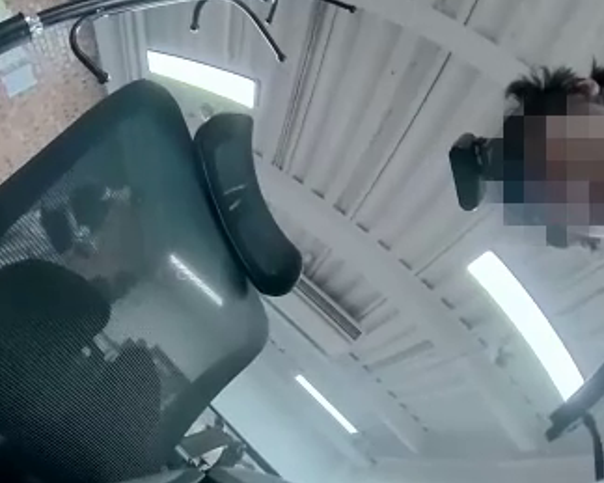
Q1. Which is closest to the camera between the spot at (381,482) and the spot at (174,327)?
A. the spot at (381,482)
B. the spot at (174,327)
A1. B

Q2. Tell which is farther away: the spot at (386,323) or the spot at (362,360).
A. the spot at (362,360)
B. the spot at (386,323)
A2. A

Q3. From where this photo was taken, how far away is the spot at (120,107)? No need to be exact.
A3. 1 ft

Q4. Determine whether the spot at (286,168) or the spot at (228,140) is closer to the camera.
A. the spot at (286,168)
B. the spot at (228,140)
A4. B

